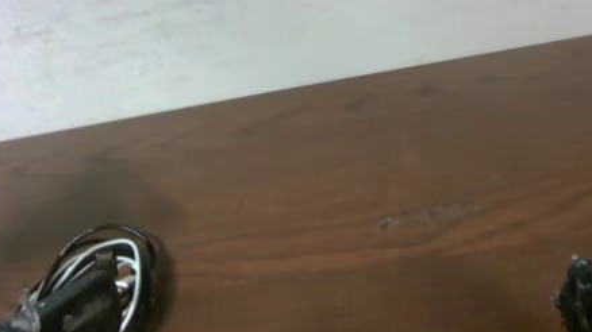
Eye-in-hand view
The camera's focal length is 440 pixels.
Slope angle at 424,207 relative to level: 0 deg
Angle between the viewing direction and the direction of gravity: 57 deg
